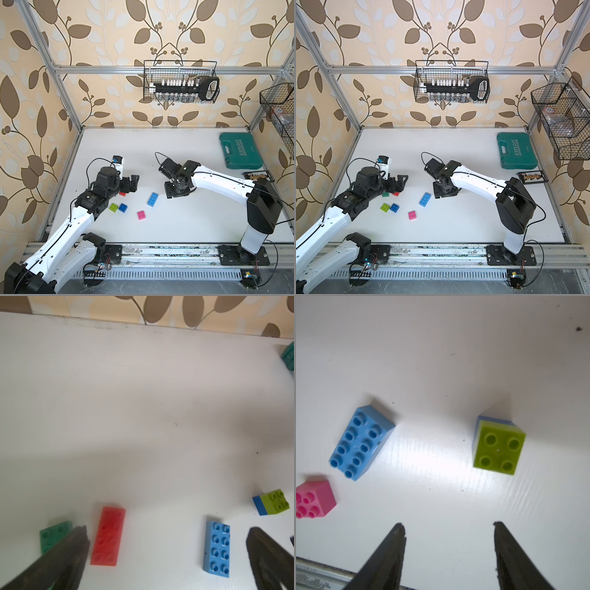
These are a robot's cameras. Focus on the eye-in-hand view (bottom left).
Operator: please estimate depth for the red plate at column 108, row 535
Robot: ~21.4 cm
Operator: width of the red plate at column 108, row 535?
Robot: ~3.2 cm
